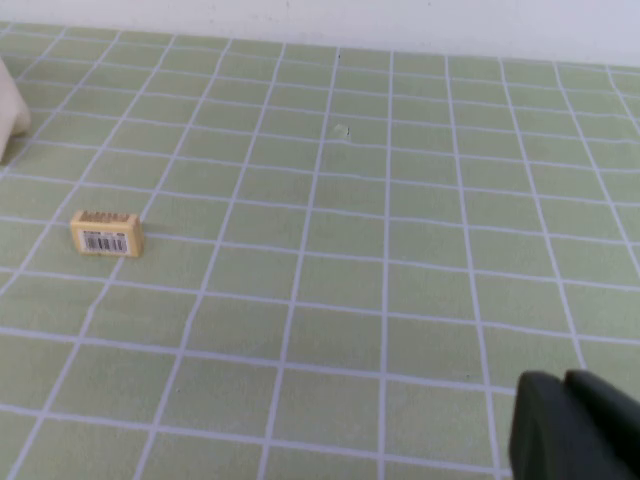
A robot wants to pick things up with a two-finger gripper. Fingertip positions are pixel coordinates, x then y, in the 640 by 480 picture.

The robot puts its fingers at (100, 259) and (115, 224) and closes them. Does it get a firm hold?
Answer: Yes

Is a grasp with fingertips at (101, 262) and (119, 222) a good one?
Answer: Yes

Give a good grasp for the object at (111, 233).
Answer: [[63, 241], [154, 247]]

